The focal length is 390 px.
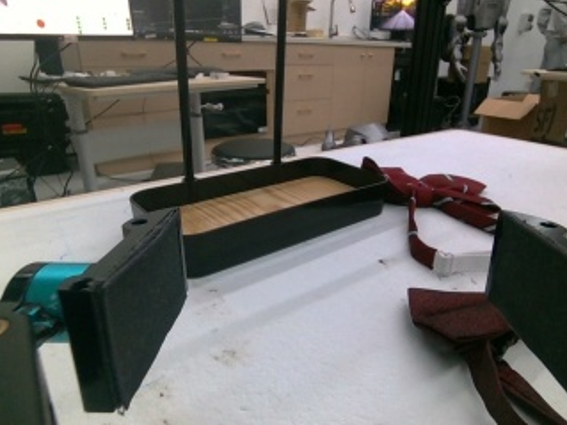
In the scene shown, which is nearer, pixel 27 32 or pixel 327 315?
pixel 327 315

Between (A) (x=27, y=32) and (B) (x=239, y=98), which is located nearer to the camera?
(A) (x=27, y=32)

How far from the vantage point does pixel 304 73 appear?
3014 millimetres

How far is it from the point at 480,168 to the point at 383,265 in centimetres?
29.9

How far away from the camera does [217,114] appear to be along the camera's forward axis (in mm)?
2864

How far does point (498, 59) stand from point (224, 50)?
2.33 metres

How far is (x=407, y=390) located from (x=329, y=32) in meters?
3.61

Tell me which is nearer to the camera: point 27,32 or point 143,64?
point 27,32

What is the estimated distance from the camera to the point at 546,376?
171 mm

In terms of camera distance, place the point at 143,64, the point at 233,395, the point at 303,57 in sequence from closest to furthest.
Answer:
1. the point at 233,395
2. the point at 143,64
3. the point at 303,57

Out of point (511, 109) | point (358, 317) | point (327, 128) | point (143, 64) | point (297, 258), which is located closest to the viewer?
point (358, 317)

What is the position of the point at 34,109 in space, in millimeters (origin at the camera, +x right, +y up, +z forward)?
(-1472, 611, 2331)

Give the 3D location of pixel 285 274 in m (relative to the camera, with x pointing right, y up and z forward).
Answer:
(0.001, -0.040, 0.249)

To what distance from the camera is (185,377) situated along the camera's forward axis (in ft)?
0.56

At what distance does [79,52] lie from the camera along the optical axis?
2.15m

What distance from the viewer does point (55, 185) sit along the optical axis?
2.34 meters

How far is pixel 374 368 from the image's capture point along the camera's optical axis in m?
0.17

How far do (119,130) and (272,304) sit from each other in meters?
1.77

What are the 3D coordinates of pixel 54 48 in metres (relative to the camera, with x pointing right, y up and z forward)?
(-0.872, 0.623, 1.495)

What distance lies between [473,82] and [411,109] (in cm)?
144.0

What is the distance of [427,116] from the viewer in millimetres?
2247

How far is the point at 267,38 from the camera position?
263.4 centimetres

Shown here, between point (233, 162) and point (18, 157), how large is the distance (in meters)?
1.78
